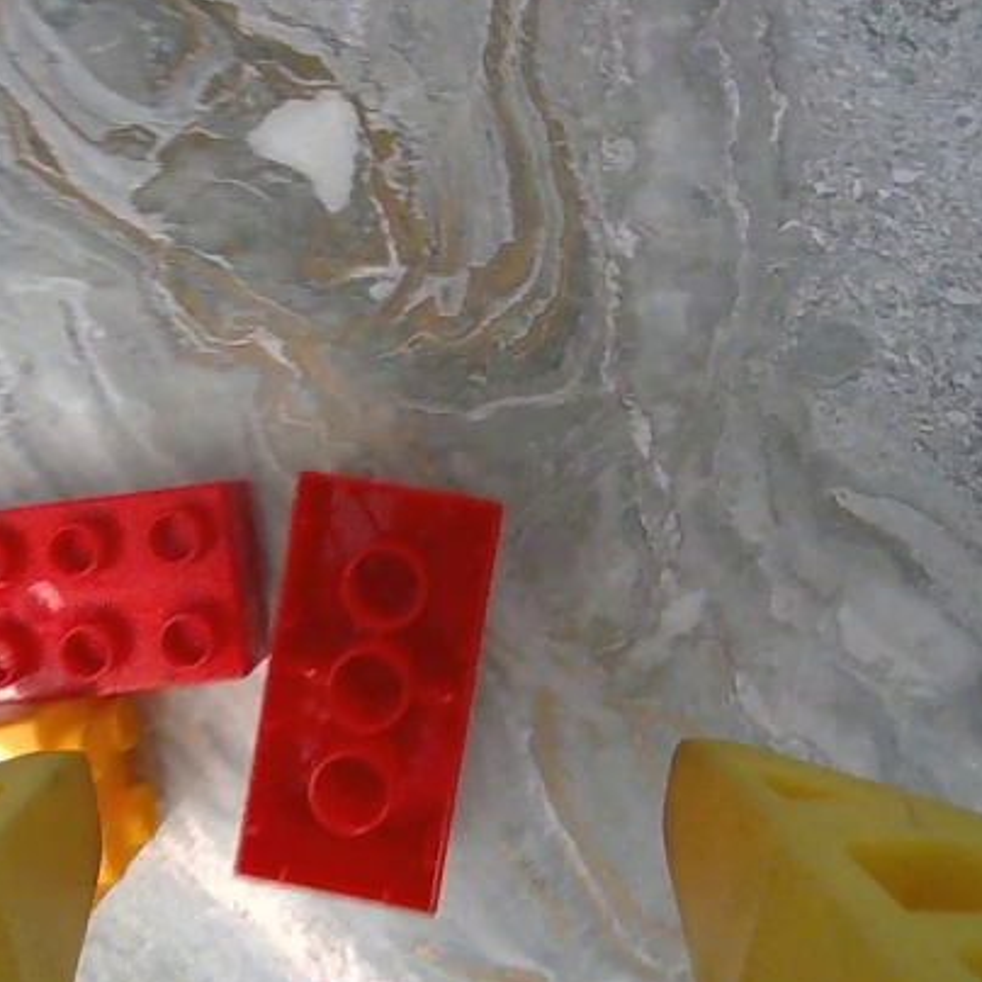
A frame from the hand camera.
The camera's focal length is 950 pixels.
How long do you think the three-stud red brick at (370, 689) is (inches)?
Roughly 2.5 in
Teleop here, how wide is the three-stud red brick at (370, 689) so I can set the jaws (inches)?
Roughly 1.3 in
Say how far the eight-stud red brick at (54, 591) is from the small orange brick at (120, 779). Measure in inches.
Roughly 1.4 in
